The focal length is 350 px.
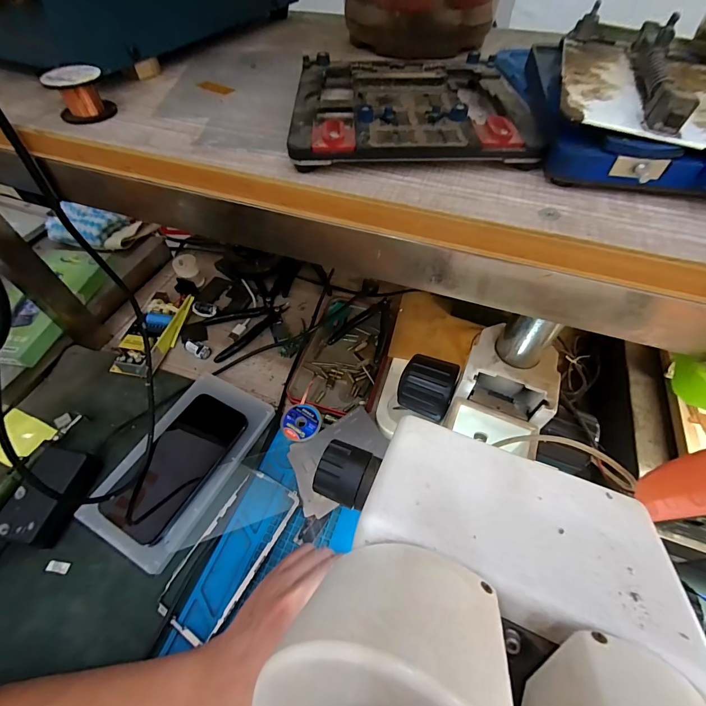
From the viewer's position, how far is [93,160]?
0.199 metres

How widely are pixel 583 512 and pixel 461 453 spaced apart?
0.167 ft

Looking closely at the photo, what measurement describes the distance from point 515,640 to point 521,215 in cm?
15.3

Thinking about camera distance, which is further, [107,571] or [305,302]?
[305,302]

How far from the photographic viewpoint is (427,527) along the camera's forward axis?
123 millimetres

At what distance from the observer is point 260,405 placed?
1.340ft

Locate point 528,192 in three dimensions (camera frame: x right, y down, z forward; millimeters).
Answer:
(79, -72, 158)

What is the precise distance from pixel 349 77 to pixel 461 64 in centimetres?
7.2

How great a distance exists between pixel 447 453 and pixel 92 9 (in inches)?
12.09

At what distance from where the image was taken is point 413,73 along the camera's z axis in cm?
21.5

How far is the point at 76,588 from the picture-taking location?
32.0cm

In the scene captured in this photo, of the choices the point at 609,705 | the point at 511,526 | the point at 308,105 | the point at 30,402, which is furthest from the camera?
the point at 30,402

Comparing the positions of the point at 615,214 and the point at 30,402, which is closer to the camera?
the point at 615,214

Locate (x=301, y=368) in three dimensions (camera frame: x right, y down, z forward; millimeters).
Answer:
(-68, 20, 460)

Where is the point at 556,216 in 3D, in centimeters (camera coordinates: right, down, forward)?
(8.6, -5.7, 14.8)

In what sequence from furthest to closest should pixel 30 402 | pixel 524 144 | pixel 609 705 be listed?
pixel 30 402 > pixel 524 144 > pixel 609 705

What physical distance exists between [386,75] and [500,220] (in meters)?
0.139

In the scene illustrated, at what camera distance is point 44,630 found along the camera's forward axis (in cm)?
30.5

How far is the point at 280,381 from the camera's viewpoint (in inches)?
17.89

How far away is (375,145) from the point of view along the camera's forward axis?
15.9 cm

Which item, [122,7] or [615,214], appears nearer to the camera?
[615,214]

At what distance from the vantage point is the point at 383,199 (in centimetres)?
15.7

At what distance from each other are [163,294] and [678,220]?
55.0cm
